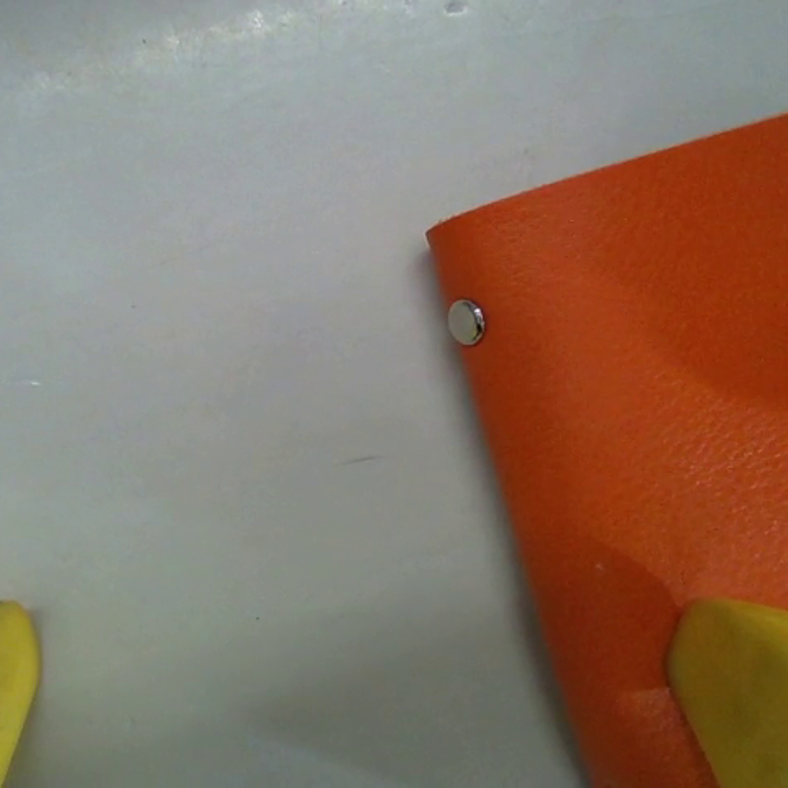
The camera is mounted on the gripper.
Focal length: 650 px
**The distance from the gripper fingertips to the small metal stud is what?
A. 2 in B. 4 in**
A

